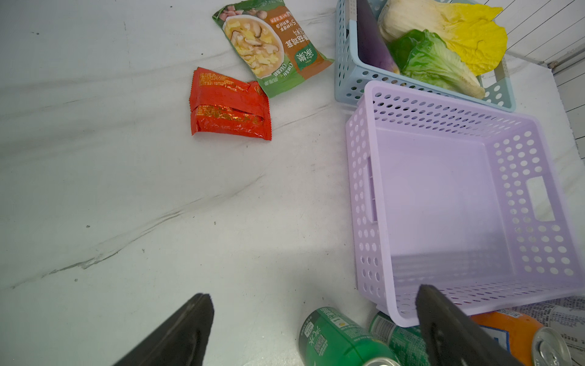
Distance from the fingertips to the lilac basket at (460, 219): 37.5 cm.
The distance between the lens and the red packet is 25.3 cm.
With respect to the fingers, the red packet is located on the left.
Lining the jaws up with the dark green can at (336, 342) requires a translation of 3.1 cm to the right and 10.8 cm down.
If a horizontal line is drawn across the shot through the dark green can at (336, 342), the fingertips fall above it.
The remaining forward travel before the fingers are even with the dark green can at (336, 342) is 3.9 cm.
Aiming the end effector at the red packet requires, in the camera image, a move up.
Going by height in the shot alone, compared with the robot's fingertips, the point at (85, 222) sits higher.
